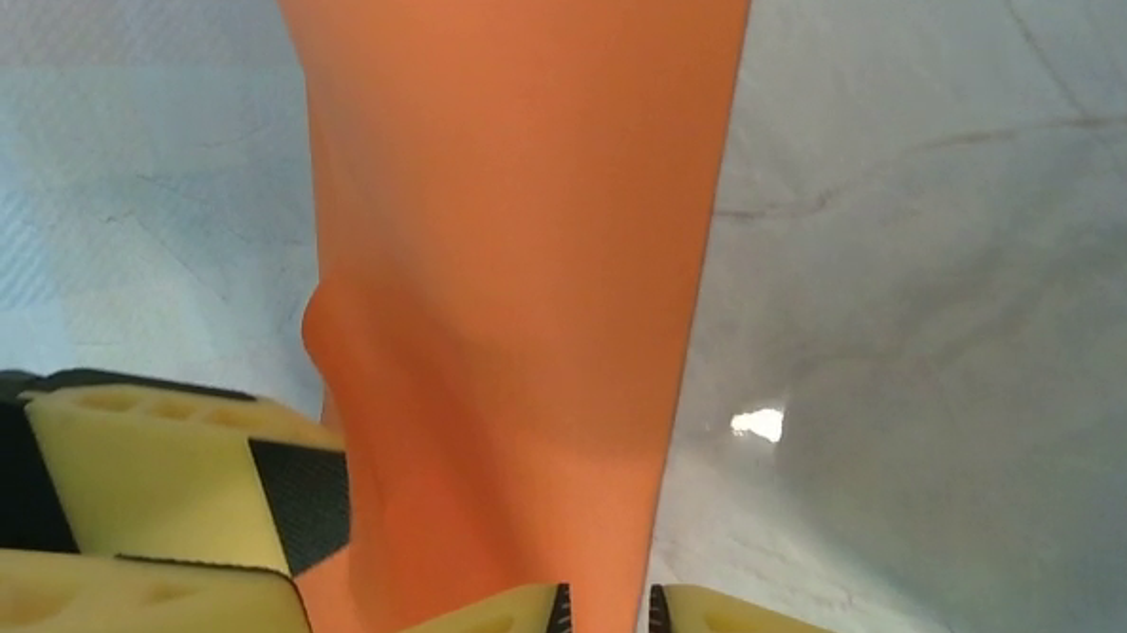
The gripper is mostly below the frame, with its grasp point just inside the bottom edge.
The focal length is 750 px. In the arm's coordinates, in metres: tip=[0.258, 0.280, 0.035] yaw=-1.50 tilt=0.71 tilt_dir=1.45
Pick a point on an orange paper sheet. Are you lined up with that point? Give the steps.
Orange paper sheet: at (520, 48)
Spot straight below the gripper: (720, 529)
Error right in the image ~ -0.035 m
Error up in the image ~ 0.068 m
Image right, in the arm's axes = (cos(yaw), sin(yaw)) = (cos(-1.50), sin(-1.50)) = (0.071, -0.997)
Image up, in the arm's axes = (-sin(yaw), cos(yaw)) = (0.997, 0.071)
Move = error right * image right + error up * image up = -0.035 * (0.071, -0.997) + 0.068 * (0.997, 0.071) = (0.065, 0.040) m
Goal = tip + move = (0.258, 0.280) + (0.065, 0.040) = (0.323, 0.320) m
Distance to move = sqrt(0.065**2 + 0.040**2) = 0.076 m
Lined up (within 0.02 m)? 0.076 >= 0.02, so no
